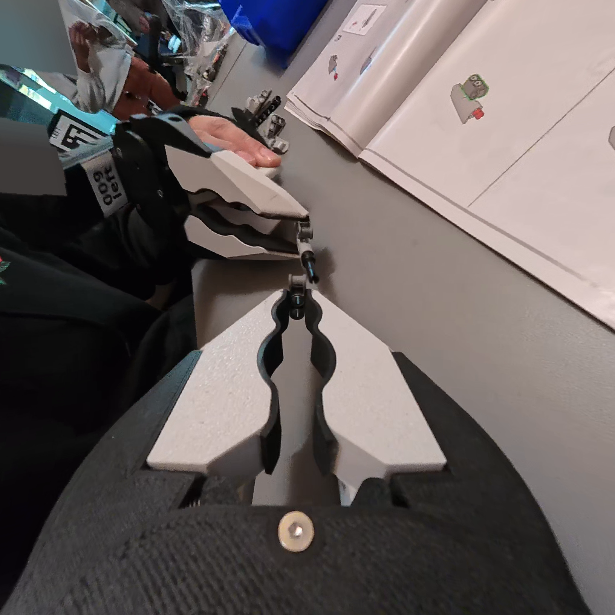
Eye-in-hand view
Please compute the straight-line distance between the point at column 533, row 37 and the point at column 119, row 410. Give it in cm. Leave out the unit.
35.8

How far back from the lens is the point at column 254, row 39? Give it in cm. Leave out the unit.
41.0

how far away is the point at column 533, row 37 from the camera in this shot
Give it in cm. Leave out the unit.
14.8

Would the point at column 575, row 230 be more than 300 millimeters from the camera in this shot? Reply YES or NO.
NO

